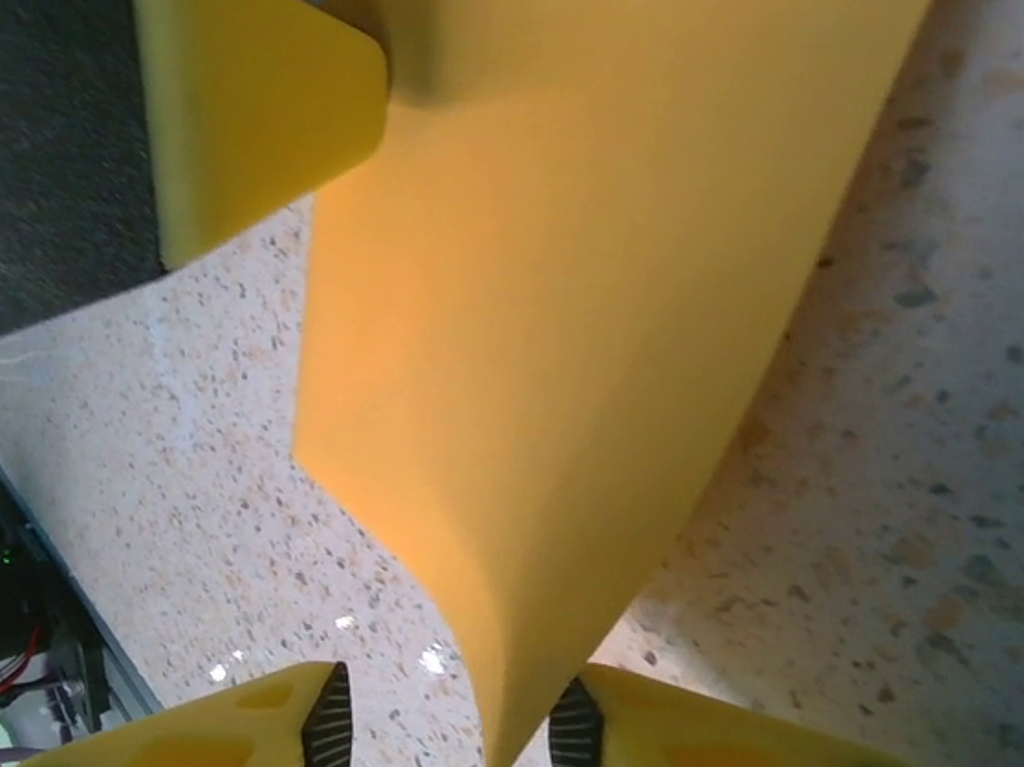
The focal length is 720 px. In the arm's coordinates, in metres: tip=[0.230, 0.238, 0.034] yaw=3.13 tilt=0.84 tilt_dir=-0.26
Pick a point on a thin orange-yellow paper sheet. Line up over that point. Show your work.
Thin orange-yellow paper sheet: pixel (566, 259)
Going straight down, the gripper lands at: (558, 633)
Error right in the picture ≈ -0.003 m
Error up in the picture ≈ 0.055 m
Picture right, in the arm's axes = (cos(yaw), sin(yaw)) = (cos(3.13), sin(3.13)) = (-1.000, 0.012)
Picture up, in the arm's axes = (-sin(yaw), cos(yaw)) = (-0.012, -1.000)
Move = error right × picture right + error up × picture up = -0.003 × (-1.000, 0.012) + 0.055 × (-0.012, -1.000) = (0.002, -0.055) m
New position = tip + move = (0.230, 0.238) + (0.002, -0.055) = (0.232, 0.183) m
Length of the move = √(0.002² + (-0.055)²) = 0.055 m
Already lined up (within 0.02 m)? 0.055 ≥ 0.02, so no
